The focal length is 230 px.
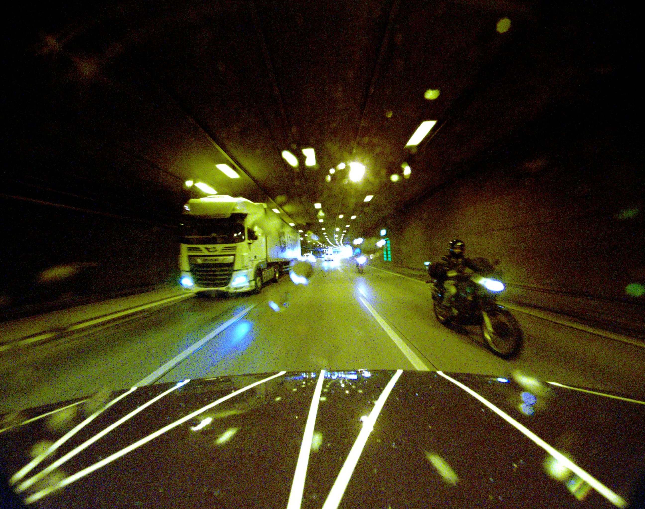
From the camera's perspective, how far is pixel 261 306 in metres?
7.44

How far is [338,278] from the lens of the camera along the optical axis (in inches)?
592

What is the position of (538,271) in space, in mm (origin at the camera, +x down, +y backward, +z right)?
(446, -6843, 6474)

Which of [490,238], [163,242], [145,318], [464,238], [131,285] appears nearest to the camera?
[145,318]

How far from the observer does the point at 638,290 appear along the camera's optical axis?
462cm

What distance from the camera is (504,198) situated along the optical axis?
308 inches

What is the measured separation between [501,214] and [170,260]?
17085 millimetres

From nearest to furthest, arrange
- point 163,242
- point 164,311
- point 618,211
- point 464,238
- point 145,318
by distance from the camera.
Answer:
point 618,211, point 145,318, point 164,311, point 464,238, point 163,242

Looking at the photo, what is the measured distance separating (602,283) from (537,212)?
2421mm

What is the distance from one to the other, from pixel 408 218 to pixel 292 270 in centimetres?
999

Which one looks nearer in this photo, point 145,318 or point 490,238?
point 145,318

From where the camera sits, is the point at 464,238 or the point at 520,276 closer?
the point at 520,276

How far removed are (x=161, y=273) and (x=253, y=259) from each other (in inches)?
322

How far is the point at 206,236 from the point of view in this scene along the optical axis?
925 centimetres

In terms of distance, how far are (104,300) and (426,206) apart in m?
16.6

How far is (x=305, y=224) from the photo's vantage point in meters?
24.7

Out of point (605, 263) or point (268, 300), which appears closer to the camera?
point (605, 263)

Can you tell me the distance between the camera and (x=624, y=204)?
15.6 ft

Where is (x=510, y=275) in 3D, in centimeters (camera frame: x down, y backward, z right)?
(66, -791, 651)

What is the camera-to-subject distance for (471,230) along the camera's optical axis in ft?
32.3

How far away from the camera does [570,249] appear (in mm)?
5873

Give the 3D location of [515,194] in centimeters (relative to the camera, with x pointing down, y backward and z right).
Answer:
(-205, -743, 628)

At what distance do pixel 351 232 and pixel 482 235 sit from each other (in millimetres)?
32255
